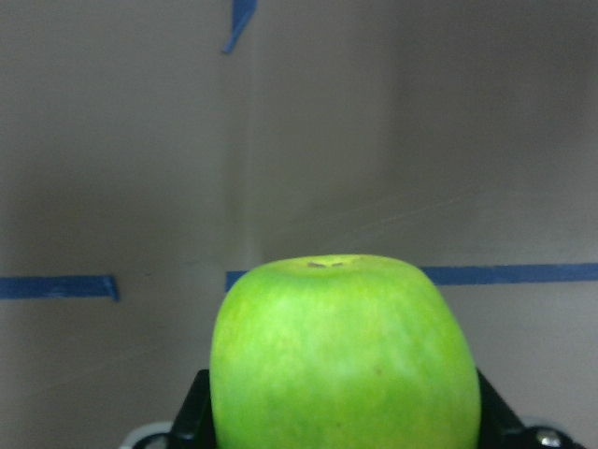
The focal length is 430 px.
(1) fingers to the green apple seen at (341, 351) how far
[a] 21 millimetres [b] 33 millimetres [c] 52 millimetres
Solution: b
